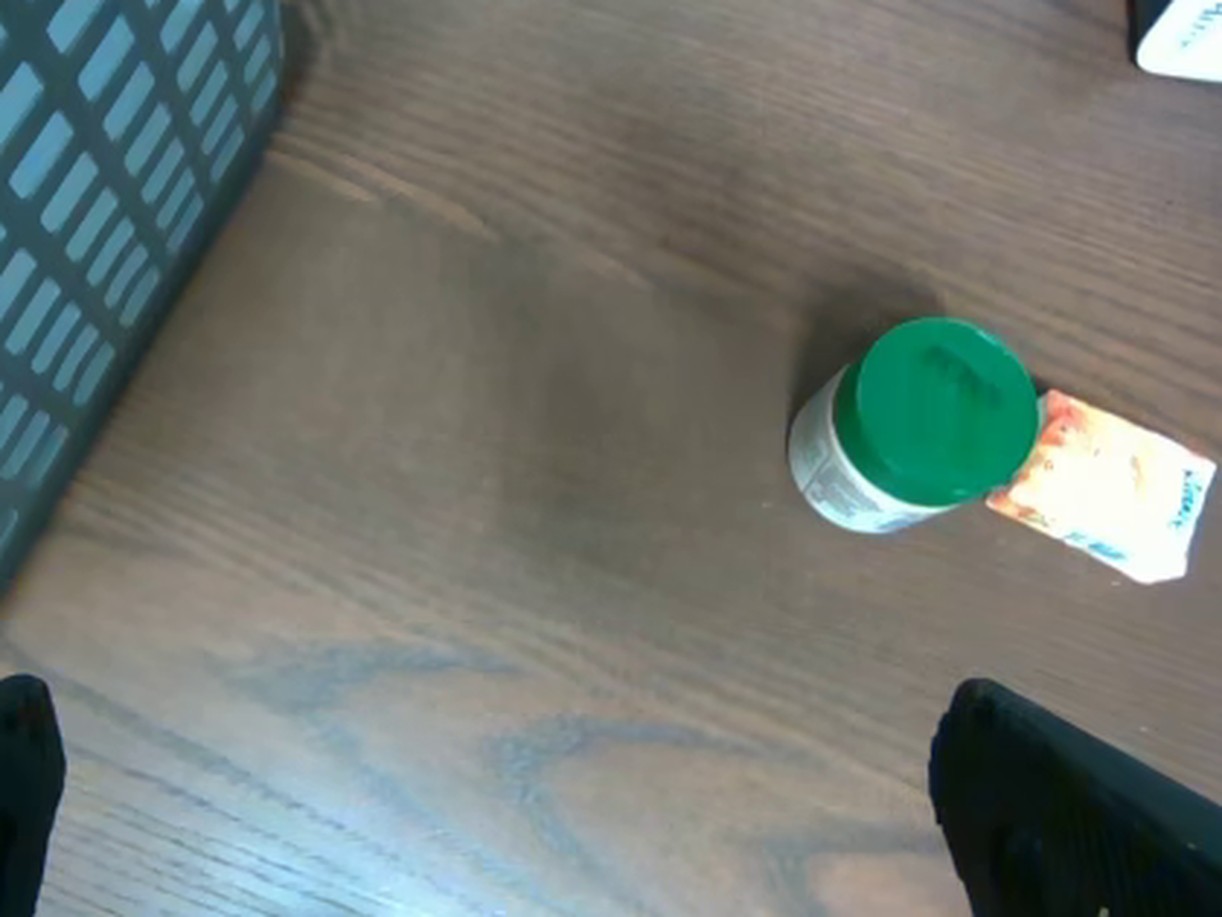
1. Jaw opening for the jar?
approx. 0.063 metres
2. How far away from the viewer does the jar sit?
approx. 0.331 metres
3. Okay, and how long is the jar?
approx. 0.094 metres
